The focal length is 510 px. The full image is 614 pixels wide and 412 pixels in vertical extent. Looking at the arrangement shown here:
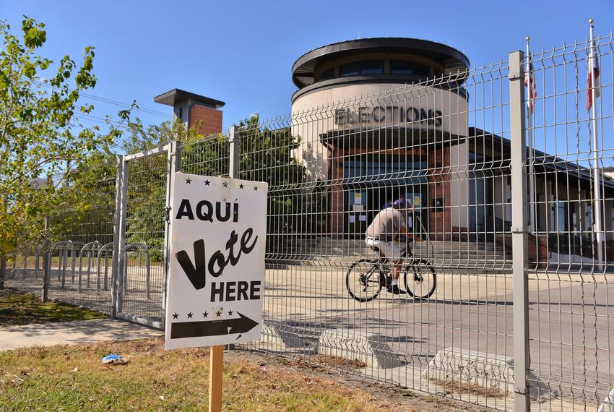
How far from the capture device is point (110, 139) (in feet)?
27.0

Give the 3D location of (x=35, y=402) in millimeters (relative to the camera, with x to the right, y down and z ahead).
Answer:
(-2106, 1524, 3949)

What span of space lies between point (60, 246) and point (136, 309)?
11.0 feet

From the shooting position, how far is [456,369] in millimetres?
4422

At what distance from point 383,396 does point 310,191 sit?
2.20 metres

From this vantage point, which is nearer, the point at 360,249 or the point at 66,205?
the point at 360,249

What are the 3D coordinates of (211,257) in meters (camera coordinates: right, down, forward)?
(-0.53, 0.28, 2.80)

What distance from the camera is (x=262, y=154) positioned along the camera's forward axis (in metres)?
6.08

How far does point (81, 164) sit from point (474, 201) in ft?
21.7

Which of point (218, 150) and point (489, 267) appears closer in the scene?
point (489, 267)

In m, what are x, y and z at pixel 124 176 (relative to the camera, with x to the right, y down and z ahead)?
(-2.83, -0.45, 7.91)

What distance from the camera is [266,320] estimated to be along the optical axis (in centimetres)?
606

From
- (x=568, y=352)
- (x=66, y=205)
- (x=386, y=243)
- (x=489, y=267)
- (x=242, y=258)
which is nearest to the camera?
(x=242, y=258)

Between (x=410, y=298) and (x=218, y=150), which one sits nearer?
(x=410, y=298)

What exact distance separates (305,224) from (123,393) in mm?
2409

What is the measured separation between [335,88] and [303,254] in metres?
19.7

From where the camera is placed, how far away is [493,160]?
4.06m

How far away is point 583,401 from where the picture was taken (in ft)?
13.4

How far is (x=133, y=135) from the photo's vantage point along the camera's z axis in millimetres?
25359

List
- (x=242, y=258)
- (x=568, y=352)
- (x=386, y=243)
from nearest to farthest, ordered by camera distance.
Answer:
1. (x=242, y=258)
2. (x=386, y=243)
3. (x=568, y=352)

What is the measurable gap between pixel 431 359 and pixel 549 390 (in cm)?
149

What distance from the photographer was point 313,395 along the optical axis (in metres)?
4.25

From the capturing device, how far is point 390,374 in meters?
4.95
